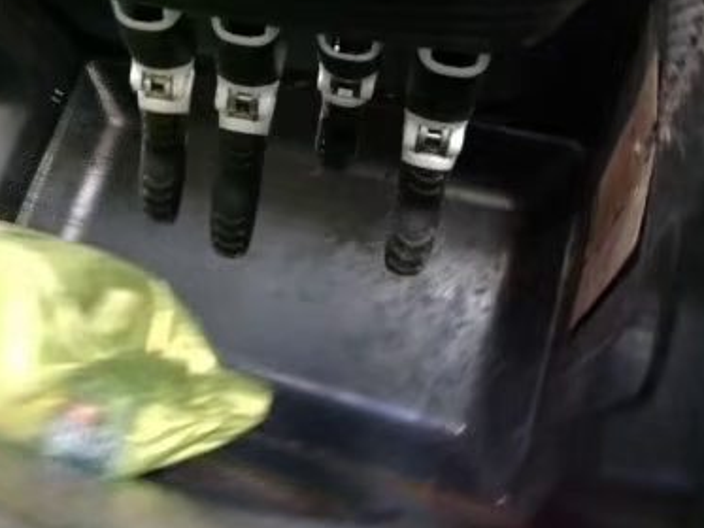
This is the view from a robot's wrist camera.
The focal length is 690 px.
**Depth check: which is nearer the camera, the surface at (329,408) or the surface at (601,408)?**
Pretty sure it's the surface at (601,408).

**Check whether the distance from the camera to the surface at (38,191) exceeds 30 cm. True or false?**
true

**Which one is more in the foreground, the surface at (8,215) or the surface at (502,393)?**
The surface at (502,393), by the look of it.

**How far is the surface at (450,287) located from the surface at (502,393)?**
About 6.1 cm, straight-line.

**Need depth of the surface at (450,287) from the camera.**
It's roughly 34.6 cm from the lens.

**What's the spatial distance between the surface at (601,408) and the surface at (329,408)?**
Around 20.4 cm.

